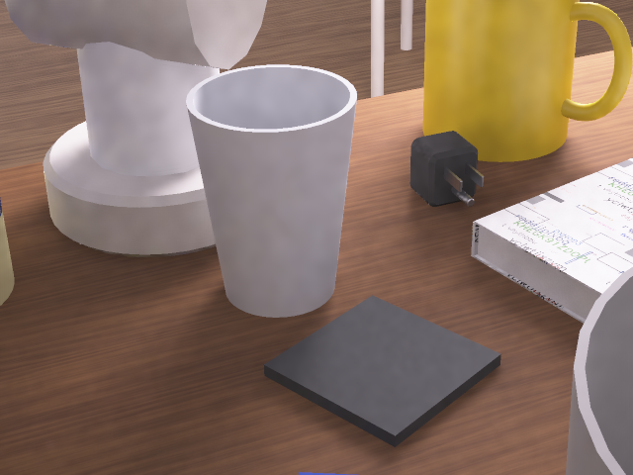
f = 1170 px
<question>In this photo, does the cup at pixel (x=275, y=181) lie less than 0.9 m from the point the shot was taken from?</question>
<answer>yep</answer>
<question>please estimate depth for the mug at pixel (x=512, y=72)</question>
<answer>about 0.654 m</answer>
<question>Along the viewing direction, how far away is the tile at pixel (x=383, y=368)?</question>
<answer>about 0.499 m</answer>
<question>Estimate the distance between the camera and the spot at (x=213, y=413).</question>
<answer>about 0.485 m</answer>
<question>Tell me by how much the spot at (x=513, y=246) is farther from the camera than the spot at (x=377, y=442).</question>
<answer>about 0.097 m</answer>
<question>Estimate, in the real 3D scene, the distance from the plug at pixel (x=444, y=169) to the spot at (x=513, y=246).</question>
<answer>about 0.076 m</answer>
